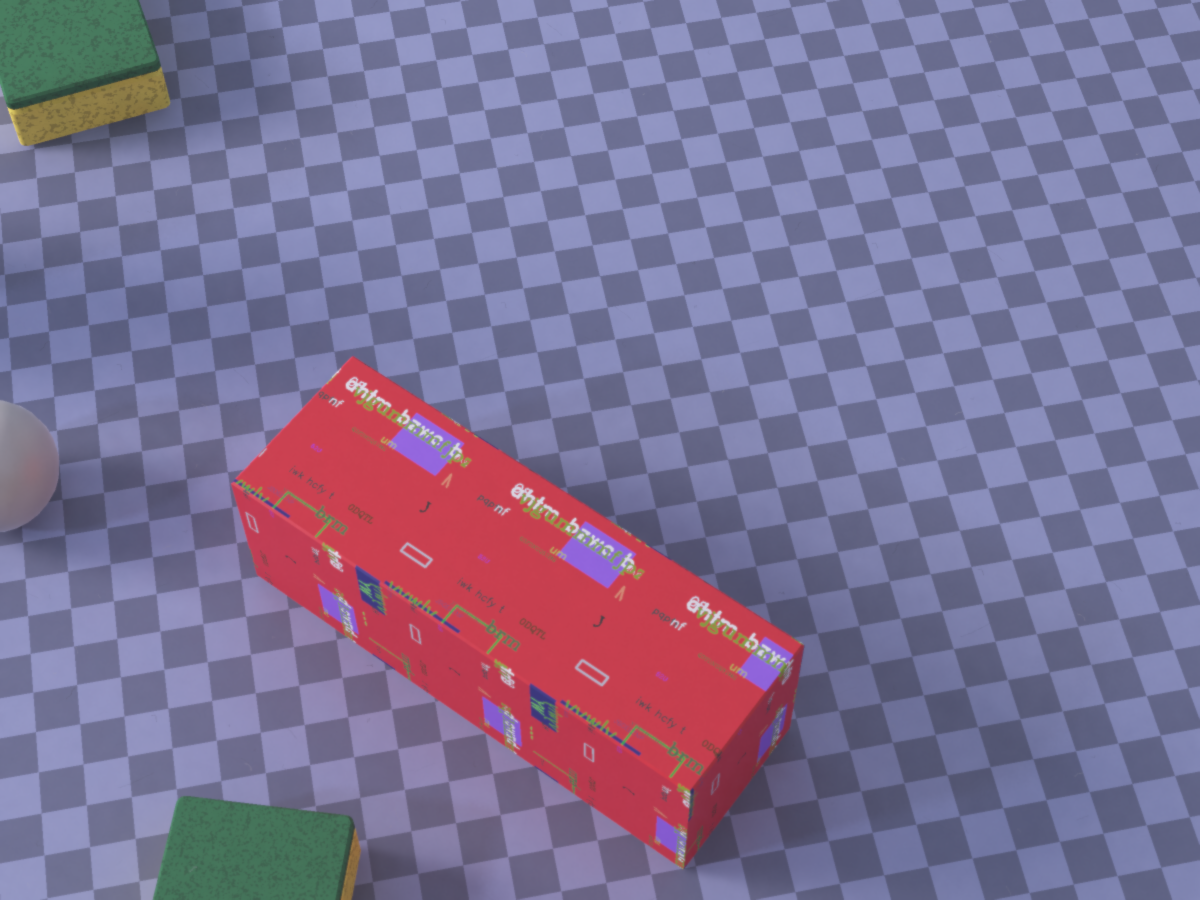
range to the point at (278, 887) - 71.2 cm
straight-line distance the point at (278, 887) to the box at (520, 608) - 11.9 cm
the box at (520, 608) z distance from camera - 72.0 cm
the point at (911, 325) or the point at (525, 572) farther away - the point at (911, 325)
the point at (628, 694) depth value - 70.4 cm
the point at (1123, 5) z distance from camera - 94.7 cm
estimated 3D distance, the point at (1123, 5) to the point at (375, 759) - 46.4 cm
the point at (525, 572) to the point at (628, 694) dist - 5.6 cm
